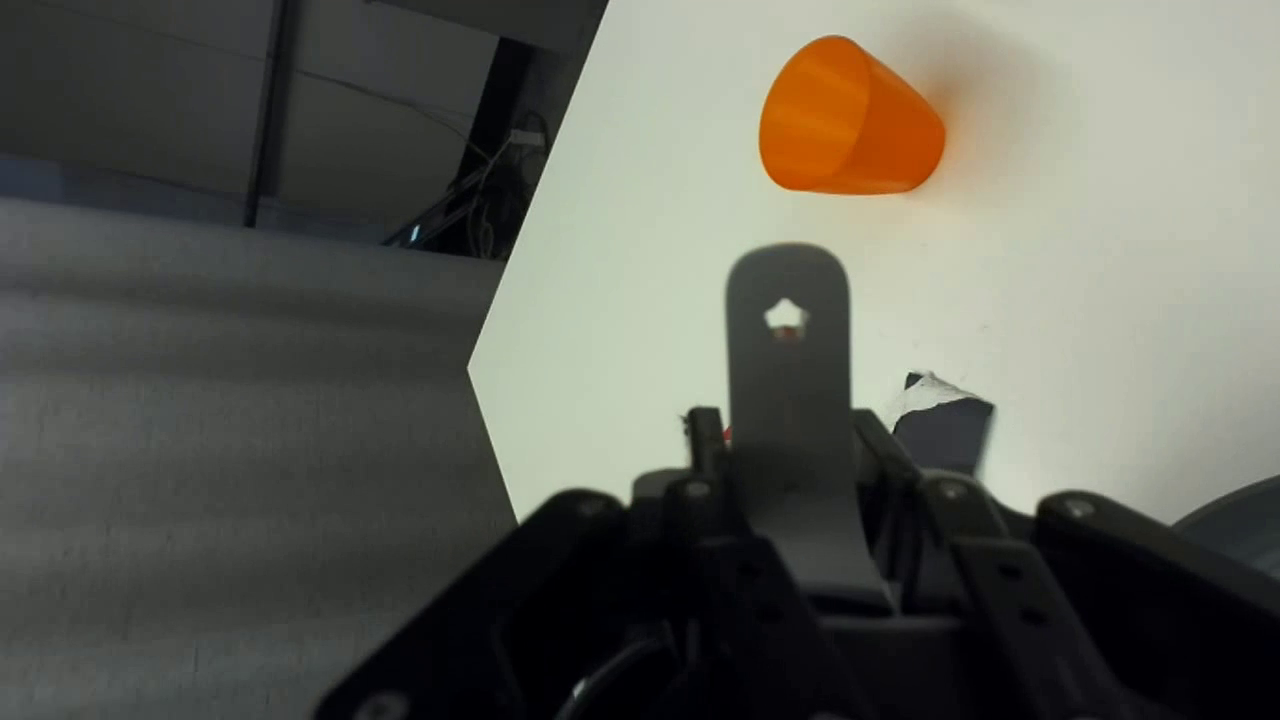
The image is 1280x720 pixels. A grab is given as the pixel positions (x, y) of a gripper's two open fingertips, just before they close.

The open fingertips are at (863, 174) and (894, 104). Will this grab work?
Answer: No

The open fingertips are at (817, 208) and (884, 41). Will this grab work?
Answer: Yes

